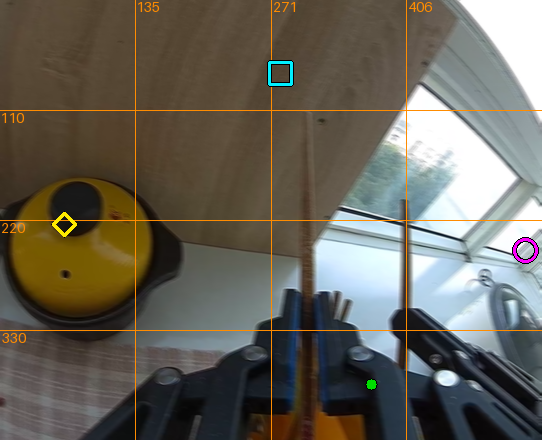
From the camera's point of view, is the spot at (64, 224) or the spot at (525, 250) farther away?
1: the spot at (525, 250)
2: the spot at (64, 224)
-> 1
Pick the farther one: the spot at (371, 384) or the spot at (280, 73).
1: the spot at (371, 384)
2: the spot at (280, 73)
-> 2
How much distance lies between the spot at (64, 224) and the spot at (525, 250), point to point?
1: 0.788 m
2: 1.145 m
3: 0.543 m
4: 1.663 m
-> 4
